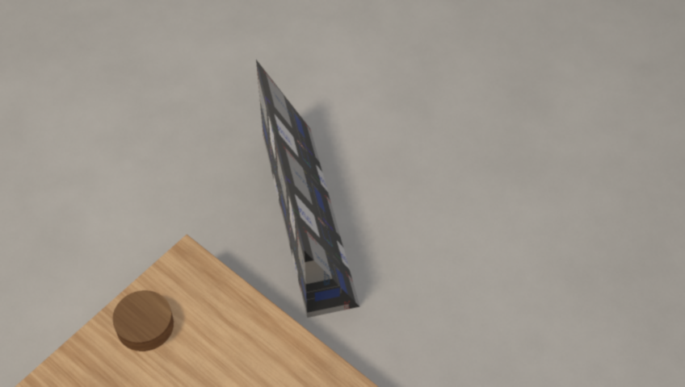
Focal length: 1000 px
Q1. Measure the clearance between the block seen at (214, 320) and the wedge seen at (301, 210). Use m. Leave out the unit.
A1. 0.022

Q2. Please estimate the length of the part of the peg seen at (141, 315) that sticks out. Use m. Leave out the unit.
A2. 0.012

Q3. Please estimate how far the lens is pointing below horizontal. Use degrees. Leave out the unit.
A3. 56

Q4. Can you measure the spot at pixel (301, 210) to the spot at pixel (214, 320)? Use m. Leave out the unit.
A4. 0.085

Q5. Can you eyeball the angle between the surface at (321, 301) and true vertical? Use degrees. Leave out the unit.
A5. 0

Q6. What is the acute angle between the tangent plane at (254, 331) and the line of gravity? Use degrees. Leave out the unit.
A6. 90

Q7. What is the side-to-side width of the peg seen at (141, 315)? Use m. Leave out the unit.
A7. 0.034

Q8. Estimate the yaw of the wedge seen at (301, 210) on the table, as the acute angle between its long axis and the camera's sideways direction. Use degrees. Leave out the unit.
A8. 77

